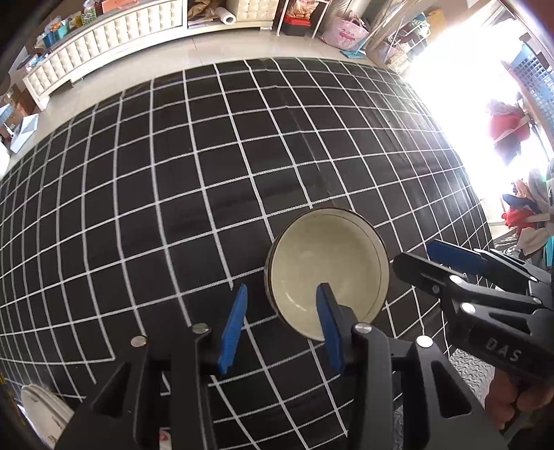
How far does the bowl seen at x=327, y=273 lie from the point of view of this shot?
18.0 cm
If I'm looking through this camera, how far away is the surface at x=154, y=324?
16.2 cm
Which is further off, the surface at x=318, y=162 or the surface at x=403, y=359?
The surface at x=318, y=162
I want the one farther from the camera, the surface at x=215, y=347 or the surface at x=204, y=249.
The surface at x=204, y=249
